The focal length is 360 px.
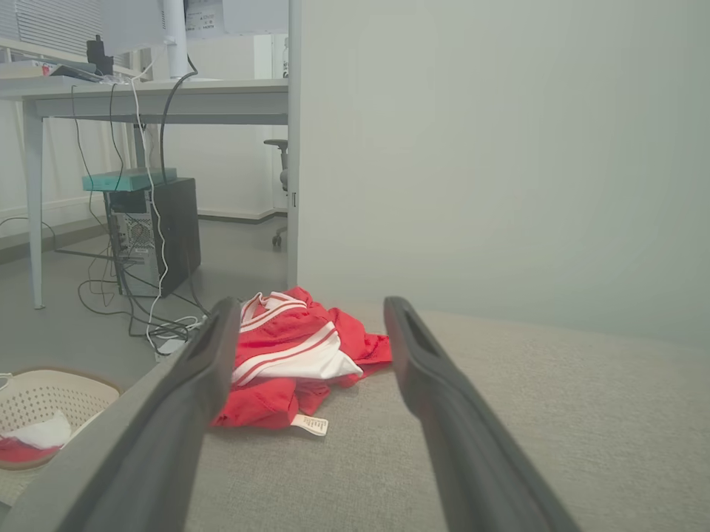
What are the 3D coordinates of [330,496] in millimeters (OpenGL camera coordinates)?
(-18, -171, -260)

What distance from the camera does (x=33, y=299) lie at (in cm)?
131.2

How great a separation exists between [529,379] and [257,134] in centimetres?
297.5

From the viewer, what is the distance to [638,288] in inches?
32.32

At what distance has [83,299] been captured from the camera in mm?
1432

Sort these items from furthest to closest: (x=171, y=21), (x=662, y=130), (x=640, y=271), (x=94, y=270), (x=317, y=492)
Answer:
(x=94, y=270)
(x=171, y=21)
(x=640, y=271)
(x=662, y=130)
(x=317, y=492)

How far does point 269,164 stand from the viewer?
3156 mm

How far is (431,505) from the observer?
0.256 m

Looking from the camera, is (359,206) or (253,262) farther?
(253,262)

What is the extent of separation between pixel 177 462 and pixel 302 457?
0.260 meters

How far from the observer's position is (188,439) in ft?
0.211

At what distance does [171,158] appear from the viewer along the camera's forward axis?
3226mm

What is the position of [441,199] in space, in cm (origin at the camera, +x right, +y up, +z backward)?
(19.3, 14.8, -84.4)

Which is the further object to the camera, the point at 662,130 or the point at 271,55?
the point at 271,55

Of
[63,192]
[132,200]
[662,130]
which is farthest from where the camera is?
[63,192]

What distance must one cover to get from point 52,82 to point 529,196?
1329 millimetres

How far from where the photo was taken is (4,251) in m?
1.823

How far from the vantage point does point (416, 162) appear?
2.724 ft

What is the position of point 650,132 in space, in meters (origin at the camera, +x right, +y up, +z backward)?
(0.561, 0.254, -0.736)

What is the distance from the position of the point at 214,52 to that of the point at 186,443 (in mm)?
3262

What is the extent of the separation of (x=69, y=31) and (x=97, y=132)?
0.660 m

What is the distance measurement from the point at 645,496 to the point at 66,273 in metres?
2.243

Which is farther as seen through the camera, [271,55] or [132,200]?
[271,55]
